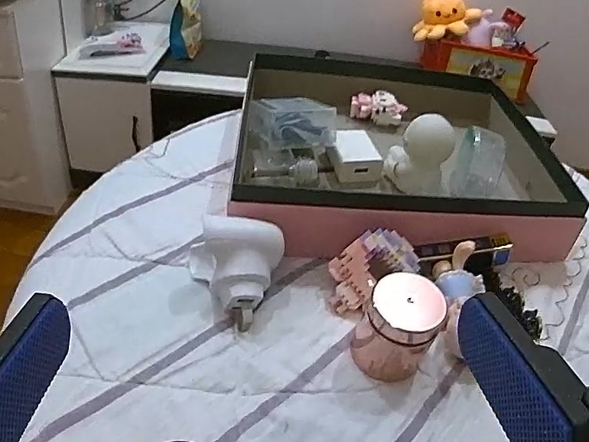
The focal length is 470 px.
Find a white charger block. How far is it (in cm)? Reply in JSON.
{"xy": [353, 152], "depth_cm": 40.3}
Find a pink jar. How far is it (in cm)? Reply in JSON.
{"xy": [405, 315], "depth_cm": 23.5}
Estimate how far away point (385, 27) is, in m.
1.47
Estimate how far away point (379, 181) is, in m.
0.41
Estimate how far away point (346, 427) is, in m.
0.22
